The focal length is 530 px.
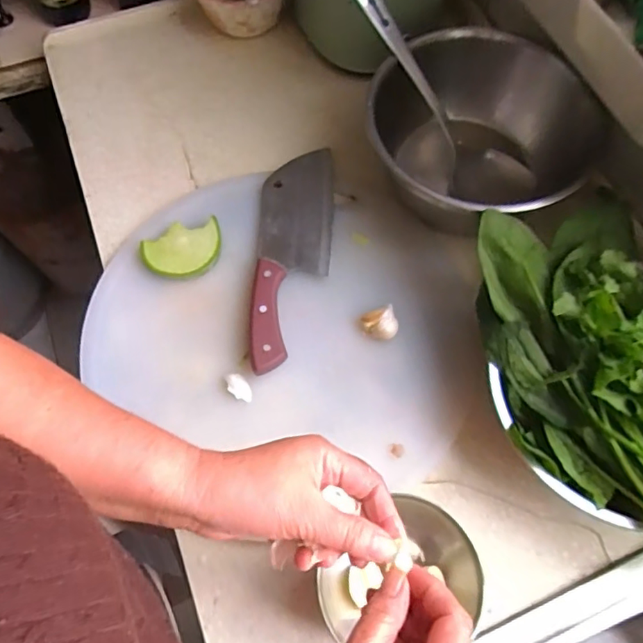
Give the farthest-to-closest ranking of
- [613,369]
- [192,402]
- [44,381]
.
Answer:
[192,402] → [613,369] → [44,381]

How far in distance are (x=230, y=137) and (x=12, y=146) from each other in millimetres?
526

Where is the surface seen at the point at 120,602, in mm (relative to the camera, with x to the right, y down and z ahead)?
(-83, 116, 221)

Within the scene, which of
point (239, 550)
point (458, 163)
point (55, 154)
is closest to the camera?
point (239, 550)

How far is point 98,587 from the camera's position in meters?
0.21

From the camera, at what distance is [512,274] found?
45.5cm

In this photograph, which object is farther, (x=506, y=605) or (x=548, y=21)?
(x=548, y=21)

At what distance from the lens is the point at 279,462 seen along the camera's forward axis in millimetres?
314

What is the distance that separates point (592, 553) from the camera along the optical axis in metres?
0.46

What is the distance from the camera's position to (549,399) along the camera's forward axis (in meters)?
0.43

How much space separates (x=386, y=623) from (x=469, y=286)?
354mm

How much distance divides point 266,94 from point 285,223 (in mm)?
198

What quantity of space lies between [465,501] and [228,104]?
1.725ft

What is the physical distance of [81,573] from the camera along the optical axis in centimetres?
20.7

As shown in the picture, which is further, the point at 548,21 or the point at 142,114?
the point at 142,114

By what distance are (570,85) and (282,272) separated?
1.072ft

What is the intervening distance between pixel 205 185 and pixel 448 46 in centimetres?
30.4

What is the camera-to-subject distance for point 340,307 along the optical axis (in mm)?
534

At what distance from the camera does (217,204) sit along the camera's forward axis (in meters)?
0.58

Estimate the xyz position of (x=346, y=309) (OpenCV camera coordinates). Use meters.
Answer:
(0.025, -0.012, 0.534)

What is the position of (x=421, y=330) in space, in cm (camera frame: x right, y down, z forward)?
(10.1, 0.9, 53.9)

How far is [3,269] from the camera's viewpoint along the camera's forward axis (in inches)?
43.80
